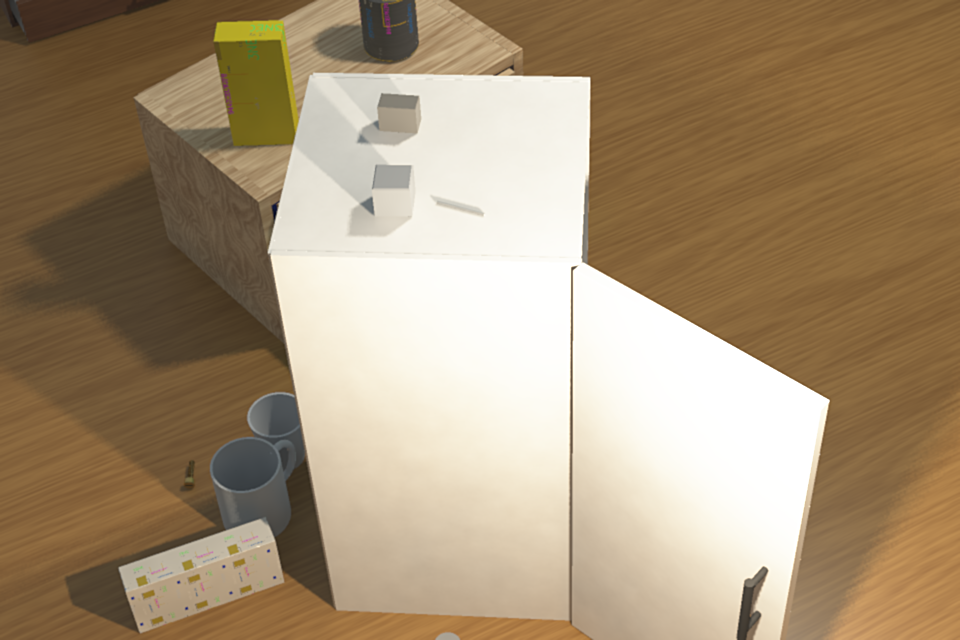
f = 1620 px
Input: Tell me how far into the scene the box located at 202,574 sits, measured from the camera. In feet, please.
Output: 6.6 ft.
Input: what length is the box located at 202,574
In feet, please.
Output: 0.6 ft.
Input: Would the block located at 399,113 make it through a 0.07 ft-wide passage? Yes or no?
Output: No.
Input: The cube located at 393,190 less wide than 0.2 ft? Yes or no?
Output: Yes.
